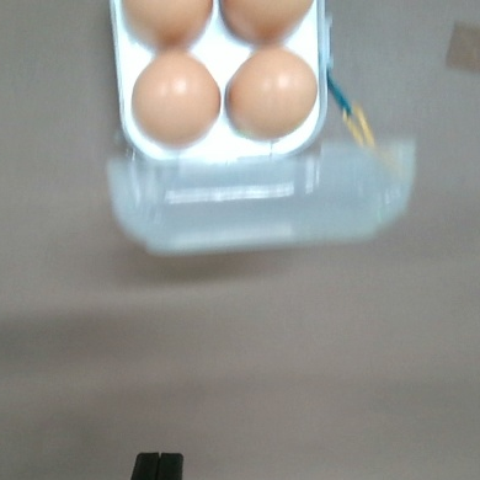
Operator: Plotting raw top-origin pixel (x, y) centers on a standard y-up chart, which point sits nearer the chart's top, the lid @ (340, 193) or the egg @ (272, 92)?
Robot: the lid
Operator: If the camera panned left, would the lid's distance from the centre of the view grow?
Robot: yes
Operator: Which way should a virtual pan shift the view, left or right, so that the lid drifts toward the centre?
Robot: right
